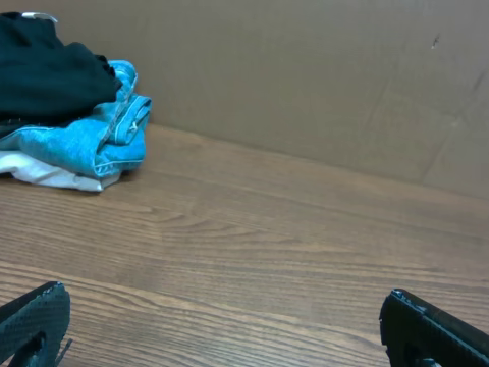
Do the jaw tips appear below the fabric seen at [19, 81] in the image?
yes

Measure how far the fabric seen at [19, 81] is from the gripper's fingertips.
36.6 centimeters

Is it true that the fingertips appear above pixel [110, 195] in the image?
no

